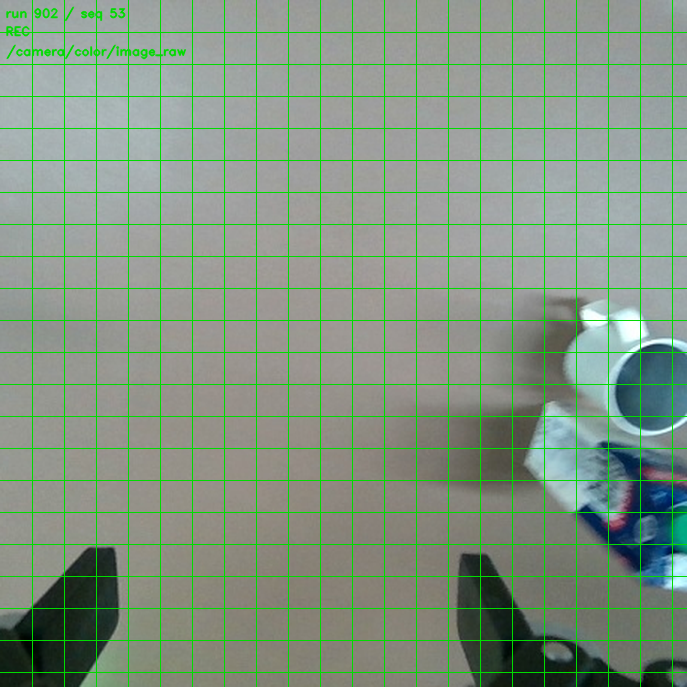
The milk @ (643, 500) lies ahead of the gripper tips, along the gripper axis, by 10.2 inches.
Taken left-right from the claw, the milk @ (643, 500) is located 9.7 inches right.
